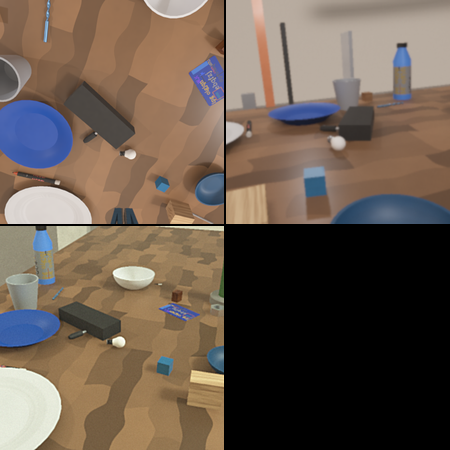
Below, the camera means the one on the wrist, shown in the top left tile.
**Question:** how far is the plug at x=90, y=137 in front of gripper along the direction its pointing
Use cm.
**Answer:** 28.6

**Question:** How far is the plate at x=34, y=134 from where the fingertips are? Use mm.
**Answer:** 363

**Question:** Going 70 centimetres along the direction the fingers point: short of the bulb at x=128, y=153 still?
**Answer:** No

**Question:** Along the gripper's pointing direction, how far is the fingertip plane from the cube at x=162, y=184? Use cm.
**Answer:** 27.2

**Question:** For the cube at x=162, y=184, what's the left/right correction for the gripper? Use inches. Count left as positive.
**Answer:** -4.3

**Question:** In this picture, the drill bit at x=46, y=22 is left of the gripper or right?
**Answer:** left

